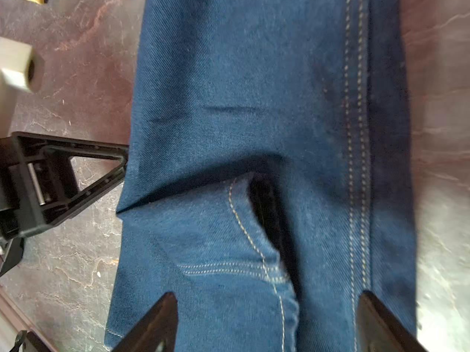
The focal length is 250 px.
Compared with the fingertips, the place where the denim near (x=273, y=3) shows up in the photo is higher.
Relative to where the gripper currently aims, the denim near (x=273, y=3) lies 0.5 cm to the right and 10.1 cm up.
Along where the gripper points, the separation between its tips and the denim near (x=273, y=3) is 10.2 cm.
